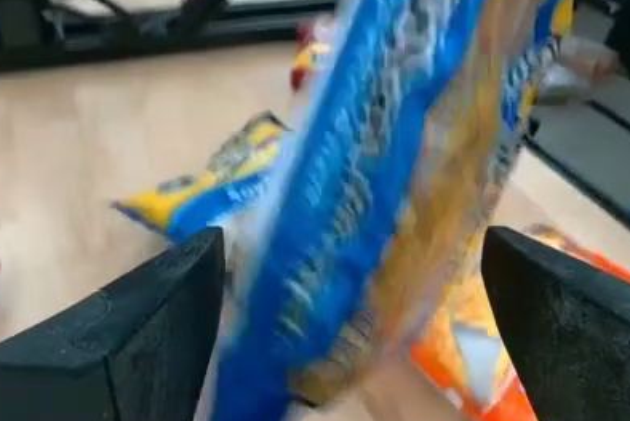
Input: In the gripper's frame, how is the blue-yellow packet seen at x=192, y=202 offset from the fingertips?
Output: 75 mm to the left, then 57 mm down, then 159 mm forward
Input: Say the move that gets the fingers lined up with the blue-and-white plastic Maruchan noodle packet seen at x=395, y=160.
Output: 4 mm to the right, then 27 mm up
